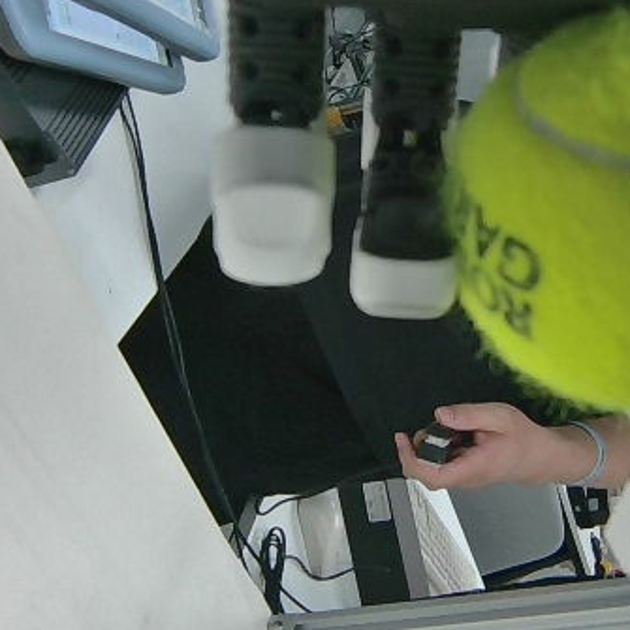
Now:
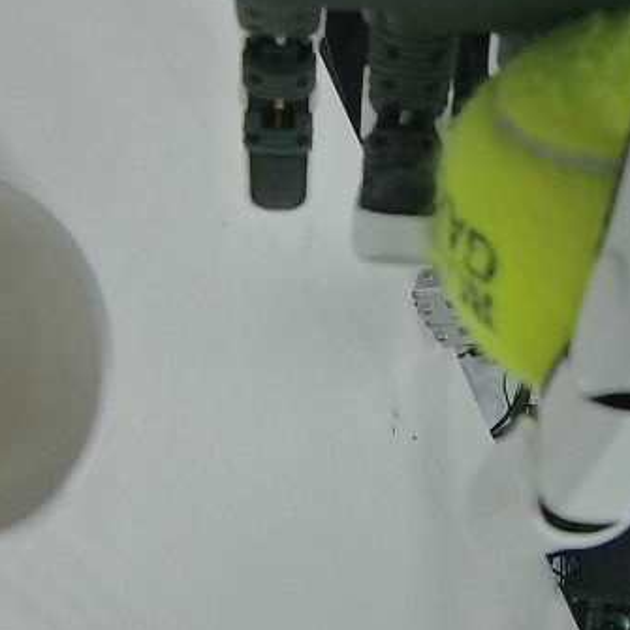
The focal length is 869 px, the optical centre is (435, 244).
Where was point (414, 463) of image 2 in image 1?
out of view
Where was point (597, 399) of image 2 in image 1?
on the gripper
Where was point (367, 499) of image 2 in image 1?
out of view
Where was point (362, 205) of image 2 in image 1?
moved
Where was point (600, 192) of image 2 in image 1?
moved
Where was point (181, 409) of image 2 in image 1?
out of view
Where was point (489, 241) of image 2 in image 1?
moved
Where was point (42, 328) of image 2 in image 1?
out of view
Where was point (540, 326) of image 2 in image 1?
moved
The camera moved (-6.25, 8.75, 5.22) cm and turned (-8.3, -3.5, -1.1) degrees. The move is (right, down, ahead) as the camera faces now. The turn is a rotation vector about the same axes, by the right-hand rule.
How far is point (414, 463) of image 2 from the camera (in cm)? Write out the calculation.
Match in image 1: out of view, so can't triangulate
Depth ~ 65.9 cm
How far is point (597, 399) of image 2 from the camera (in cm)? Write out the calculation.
Match in image 1: it moves with the camera, so can't triangulate
Depth ~ 9.7 cm
